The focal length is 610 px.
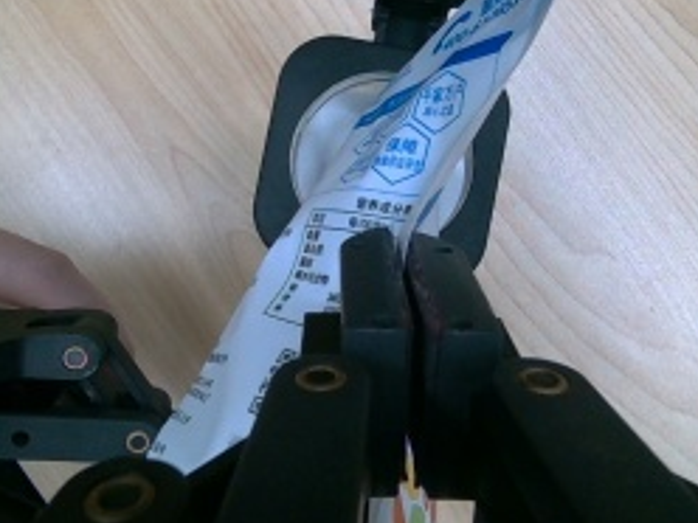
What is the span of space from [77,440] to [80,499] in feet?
0.26

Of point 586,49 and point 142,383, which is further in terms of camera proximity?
point 586,49

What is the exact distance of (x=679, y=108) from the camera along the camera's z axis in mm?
270

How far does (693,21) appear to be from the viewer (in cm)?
27.1

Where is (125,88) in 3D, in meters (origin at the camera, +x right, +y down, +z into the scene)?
(-0.101, -0.078, 0.274)

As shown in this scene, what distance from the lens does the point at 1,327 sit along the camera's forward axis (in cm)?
12.3

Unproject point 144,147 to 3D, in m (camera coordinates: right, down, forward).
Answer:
(-0.091, -0.051, 0.273)

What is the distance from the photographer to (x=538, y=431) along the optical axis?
6.5 cm

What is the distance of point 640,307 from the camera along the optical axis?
10.54 inches

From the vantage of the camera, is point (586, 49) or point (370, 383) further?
point (586, 49)

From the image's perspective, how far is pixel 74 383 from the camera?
129mm

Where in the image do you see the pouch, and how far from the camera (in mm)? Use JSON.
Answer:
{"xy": [384, 192], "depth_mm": 117}

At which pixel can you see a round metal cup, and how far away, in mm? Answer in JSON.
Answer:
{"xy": [313, 122], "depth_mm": 191}

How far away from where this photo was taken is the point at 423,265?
97 millimetres

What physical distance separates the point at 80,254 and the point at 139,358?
5.4 centimetres

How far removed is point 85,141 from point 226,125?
0.06 m

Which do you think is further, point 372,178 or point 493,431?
point 372,178

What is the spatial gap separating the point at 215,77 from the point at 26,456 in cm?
19.5

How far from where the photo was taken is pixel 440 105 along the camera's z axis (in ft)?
0.37
